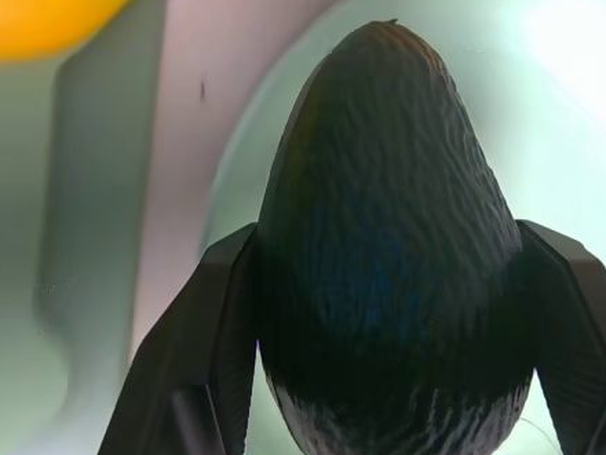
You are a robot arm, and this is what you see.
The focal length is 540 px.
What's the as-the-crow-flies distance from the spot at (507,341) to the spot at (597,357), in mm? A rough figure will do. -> 17mm
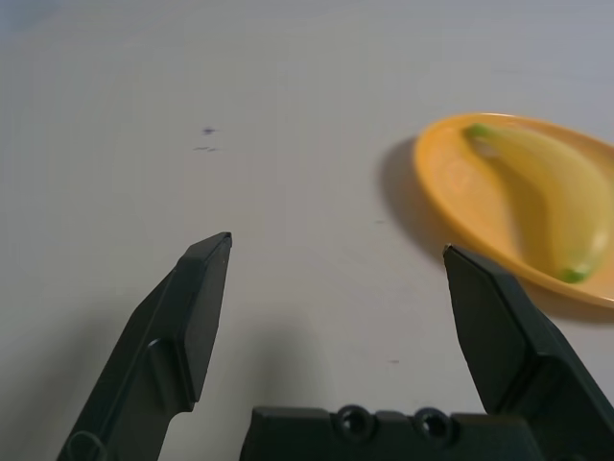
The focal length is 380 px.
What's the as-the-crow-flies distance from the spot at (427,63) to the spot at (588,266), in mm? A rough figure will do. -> 255mm
